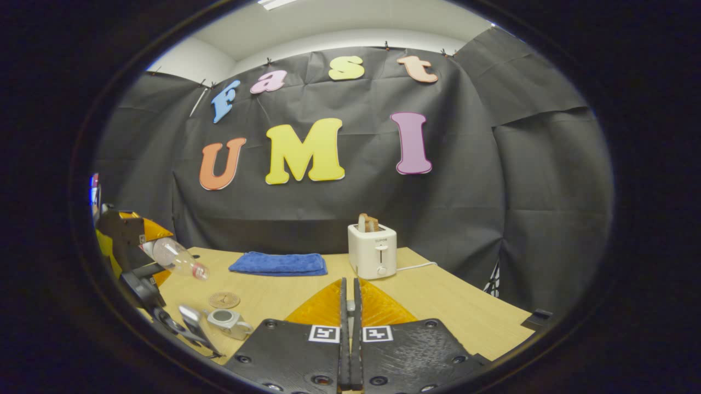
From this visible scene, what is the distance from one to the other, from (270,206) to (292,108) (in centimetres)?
55.0

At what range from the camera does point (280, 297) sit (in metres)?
0.37

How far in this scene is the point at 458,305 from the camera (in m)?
0.27

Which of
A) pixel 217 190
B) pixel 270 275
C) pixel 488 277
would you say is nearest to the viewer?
pixel 270 275

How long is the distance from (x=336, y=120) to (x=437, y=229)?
688 millimetres

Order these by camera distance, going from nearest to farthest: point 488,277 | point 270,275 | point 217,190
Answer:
point 270,275 → point 488,277 → point 217,190

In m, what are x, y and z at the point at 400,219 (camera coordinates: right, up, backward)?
(0.195, -0.086, -0.703)

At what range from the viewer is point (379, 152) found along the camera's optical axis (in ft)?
2.23

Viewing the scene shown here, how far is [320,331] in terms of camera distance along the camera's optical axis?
6.2cm

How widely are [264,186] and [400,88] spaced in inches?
32.55

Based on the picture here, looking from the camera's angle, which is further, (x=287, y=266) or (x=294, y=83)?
(x=294, y=83)

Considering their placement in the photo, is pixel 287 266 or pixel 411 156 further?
pixel 411 156

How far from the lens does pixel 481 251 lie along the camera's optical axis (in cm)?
56.3

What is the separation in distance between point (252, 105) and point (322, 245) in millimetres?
944

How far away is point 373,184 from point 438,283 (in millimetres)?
465

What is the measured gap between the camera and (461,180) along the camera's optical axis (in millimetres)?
605

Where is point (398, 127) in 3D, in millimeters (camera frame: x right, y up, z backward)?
(190, 345, -659)

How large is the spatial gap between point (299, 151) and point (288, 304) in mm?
652

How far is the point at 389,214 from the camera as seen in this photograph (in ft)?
2.30

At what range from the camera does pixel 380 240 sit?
1.537 ft

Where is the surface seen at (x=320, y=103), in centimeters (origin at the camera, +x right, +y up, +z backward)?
(-15.5, 53.6, -73.4)

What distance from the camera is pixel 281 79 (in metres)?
0.76

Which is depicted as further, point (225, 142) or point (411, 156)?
point (225, 142)
